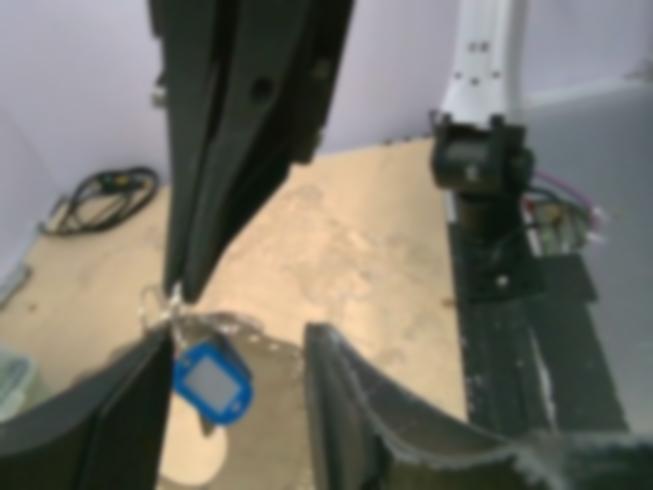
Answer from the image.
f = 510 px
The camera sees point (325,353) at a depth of 128 mm.
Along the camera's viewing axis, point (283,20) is 155 mm out.
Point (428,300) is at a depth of 548 mm.
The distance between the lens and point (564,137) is 689 mm.
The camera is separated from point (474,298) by 527 mm.
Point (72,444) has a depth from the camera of 68 mm.
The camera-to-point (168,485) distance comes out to 453 mm.
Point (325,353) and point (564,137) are 660 mm apart.
